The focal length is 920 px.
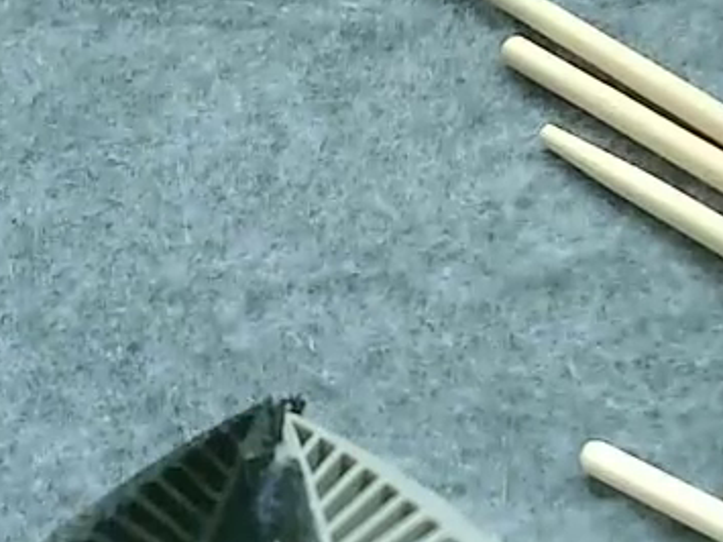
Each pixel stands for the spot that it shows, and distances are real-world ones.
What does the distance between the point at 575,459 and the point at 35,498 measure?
0.101m

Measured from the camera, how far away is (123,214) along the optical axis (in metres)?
0.189

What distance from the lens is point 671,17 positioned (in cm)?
17.1

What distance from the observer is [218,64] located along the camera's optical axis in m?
0.196

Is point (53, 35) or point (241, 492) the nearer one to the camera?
point (241, 492)

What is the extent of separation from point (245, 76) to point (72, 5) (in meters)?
0.052

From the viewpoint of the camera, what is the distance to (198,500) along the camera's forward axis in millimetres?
110

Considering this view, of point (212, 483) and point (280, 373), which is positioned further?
point (280, 373)

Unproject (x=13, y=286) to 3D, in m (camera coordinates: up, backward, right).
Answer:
(-0.003, -0.191, -0.074)

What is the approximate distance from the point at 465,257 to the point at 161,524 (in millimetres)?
82

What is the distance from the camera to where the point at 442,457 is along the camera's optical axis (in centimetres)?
15.5

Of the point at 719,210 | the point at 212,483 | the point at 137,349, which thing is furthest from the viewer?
the point at 137,349

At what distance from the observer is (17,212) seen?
19.7cm

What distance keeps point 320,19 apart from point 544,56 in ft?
0.160

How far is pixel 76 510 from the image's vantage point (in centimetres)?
17.0

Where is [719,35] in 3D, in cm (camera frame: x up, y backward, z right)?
(4.1, -16.7, 6.3)

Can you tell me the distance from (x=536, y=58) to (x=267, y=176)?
56 millimetres

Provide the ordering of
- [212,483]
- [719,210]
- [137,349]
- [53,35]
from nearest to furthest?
[212,483], [719,210], [137,349], [53,35]

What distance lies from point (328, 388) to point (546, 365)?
0.125ft

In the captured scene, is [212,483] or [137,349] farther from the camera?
[137,349]

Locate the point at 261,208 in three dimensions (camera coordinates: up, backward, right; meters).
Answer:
(0.012, -0.181, -0.020)

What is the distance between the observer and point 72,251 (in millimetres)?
190

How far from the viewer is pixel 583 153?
0.536 feet
